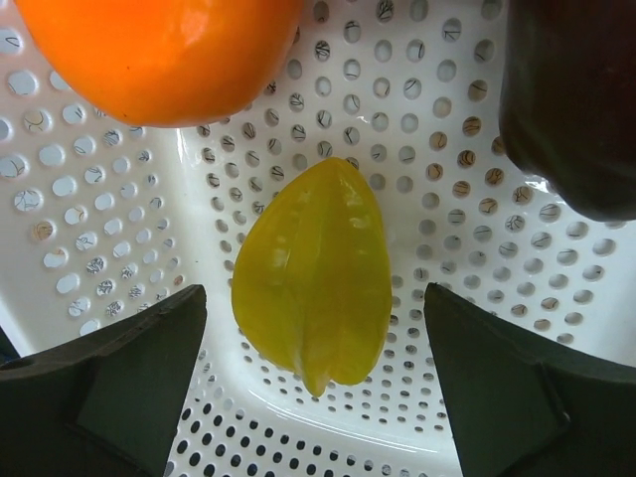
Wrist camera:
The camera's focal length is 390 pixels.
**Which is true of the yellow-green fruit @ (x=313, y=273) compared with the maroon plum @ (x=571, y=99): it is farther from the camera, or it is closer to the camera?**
farther

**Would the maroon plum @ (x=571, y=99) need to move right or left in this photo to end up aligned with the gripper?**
left

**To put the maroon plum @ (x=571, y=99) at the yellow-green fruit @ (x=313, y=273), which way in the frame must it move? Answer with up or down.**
down

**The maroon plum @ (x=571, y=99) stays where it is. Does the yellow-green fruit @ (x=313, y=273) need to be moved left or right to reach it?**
right

